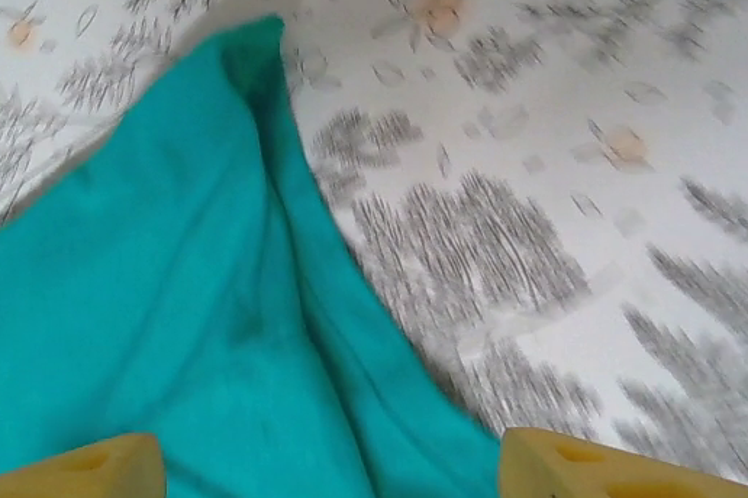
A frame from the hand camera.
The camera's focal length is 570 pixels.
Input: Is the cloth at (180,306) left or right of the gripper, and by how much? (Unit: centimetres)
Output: left 4.7 cm
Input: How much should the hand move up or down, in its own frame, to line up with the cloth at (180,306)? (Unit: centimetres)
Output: down 2.5 cm
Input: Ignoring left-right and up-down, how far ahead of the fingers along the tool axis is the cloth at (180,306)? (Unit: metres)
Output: 0.088 m
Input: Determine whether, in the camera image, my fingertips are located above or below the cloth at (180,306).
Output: below
